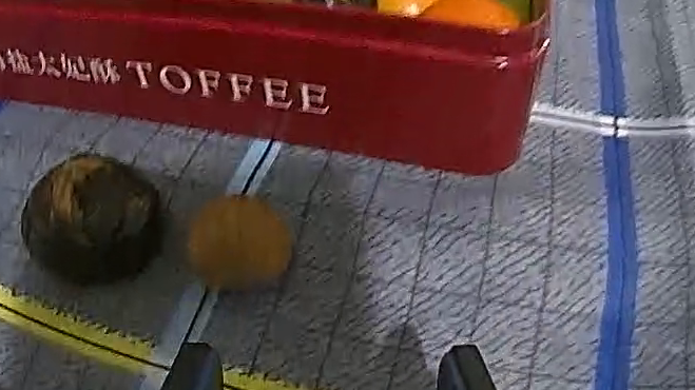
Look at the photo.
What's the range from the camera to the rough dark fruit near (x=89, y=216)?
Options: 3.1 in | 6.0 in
6.0 in
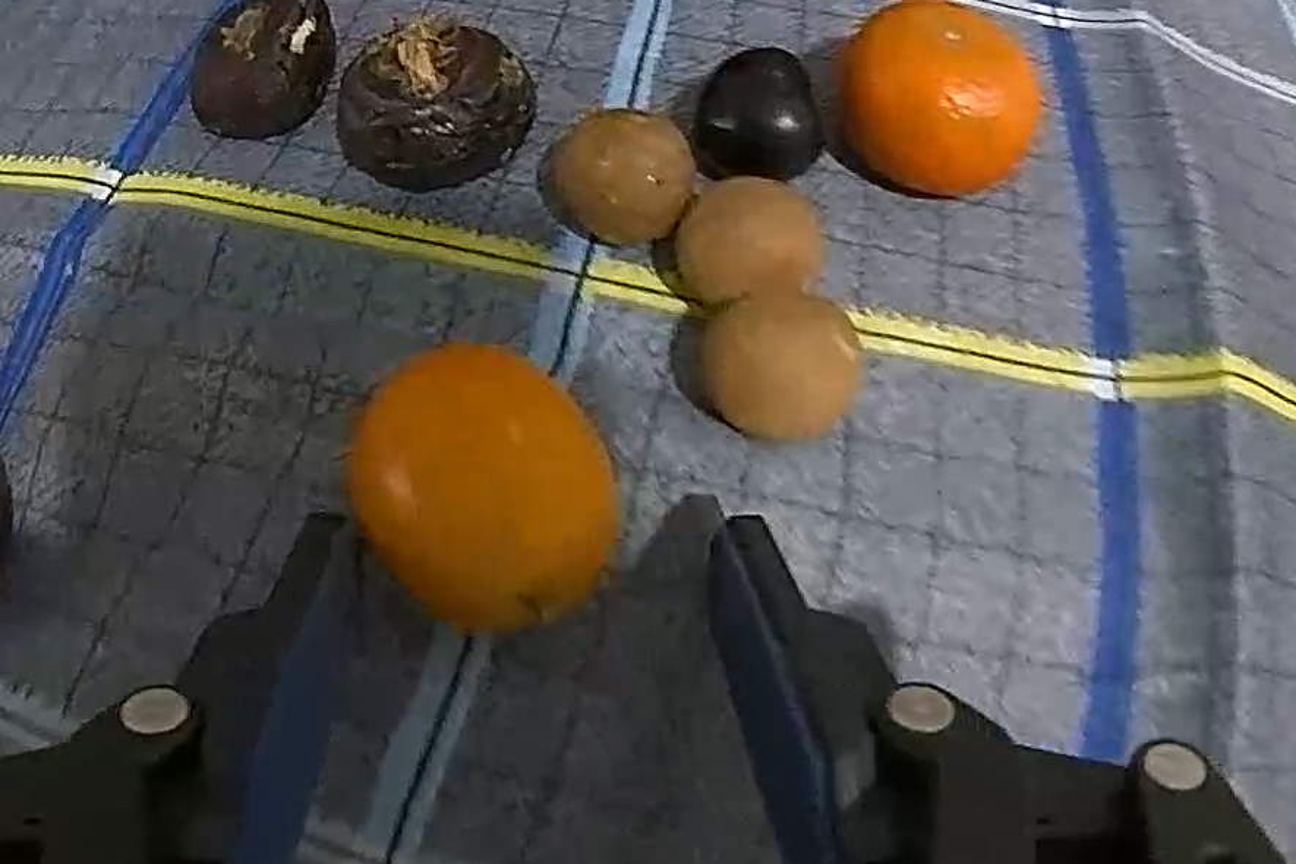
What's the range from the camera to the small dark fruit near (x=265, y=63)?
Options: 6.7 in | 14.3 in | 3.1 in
6.7 in
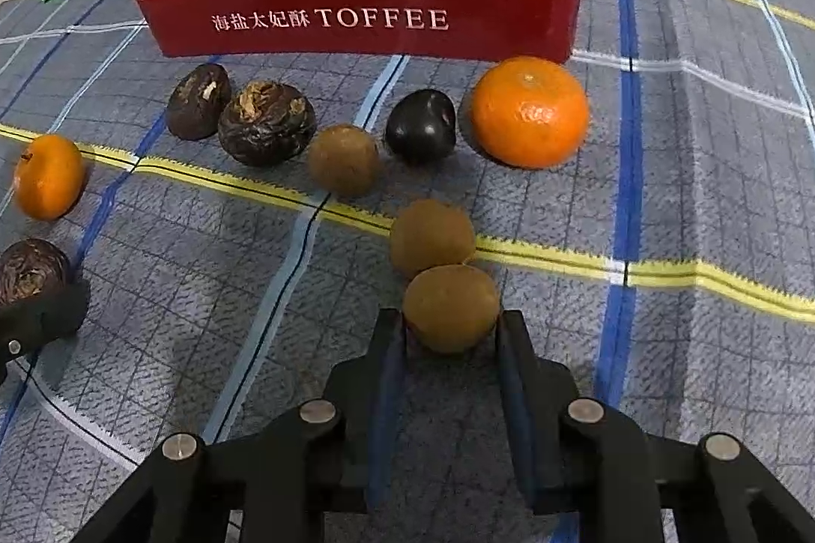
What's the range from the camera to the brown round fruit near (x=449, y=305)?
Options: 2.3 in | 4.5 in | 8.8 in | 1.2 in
4.5 in
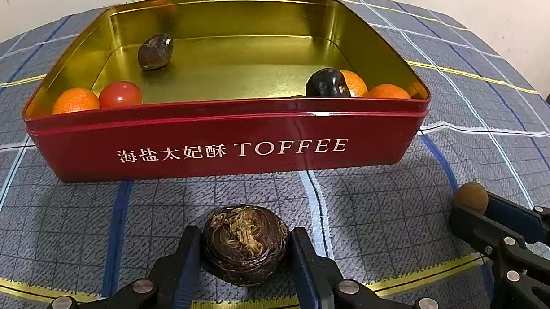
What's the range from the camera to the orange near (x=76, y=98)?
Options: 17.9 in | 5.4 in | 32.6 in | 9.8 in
5.4 in
